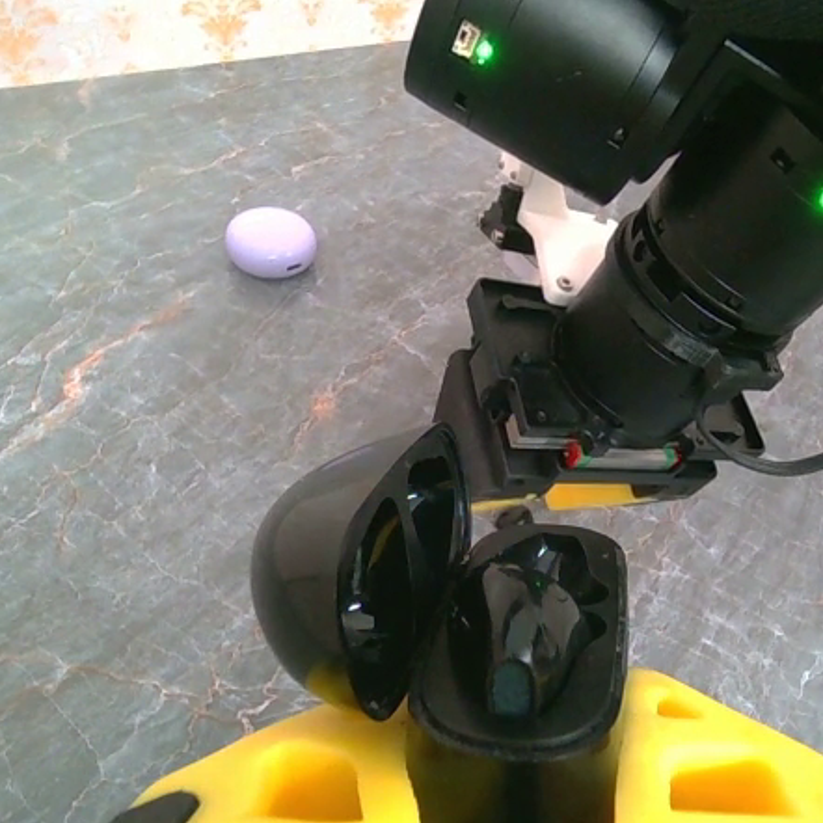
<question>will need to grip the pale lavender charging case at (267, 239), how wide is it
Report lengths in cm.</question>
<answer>Probably around 4.7 cm.</answer>
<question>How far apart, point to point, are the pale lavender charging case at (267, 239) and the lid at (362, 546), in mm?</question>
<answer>Somewhere around 371 mm.</answer>
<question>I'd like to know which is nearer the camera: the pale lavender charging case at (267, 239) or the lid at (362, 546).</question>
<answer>That would be the lid.</answer>
